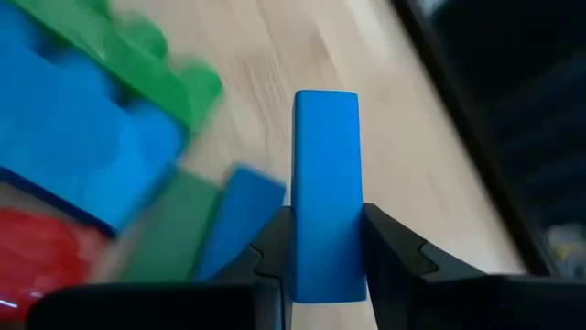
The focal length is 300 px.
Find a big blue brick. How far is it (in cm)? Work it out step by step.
Pixel: (90, 150)
Edges: (22, 184), (97, 67)
Size in the image = sqrt((97 - 22)**2 + (184 - 67)**2) = 139 px
Real size ~ 4.9 cm
Depth = focal length * real size / size in the image = 300 * 4.9 / 139 = 10.6 cm
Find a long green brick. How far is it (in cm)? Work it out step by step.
Pixel: (166, 253)
Edges: (144, 222), (203, 247)
Size in the image = sqrt((203 - 144)**2 + (247 - 222)**2) = 64 px
Real size ~ 2.5 cm
Depth = focal length * real size / size in the image = 300 * 2.5 / 64 = 11.7 cm
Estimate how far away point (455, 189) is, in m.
0.245
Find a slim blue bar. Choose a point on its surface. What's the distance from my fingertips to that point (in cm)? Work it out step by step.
Where the fingertips would meet: pixel (324, 218), depth ~ 10.9 cm
Slim blue bar: pixel (330, 280), depth ~ 9.4 cm
Forward = object depth - fingertip depth = 9.4 - 10.9 = -1.5 cm
Right of the fingertips ~ 0.1 cm
Down from the fingertips ~ 1.7 cm
Total distance = sqrt(forward**2 + right**2 + down**2) = sqrt((-1.5)**2 + 0.1**2 + 1.7**2) = 2.3 cm
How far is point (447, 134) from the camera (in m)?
0.268
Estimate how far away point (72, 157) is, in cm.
9.8
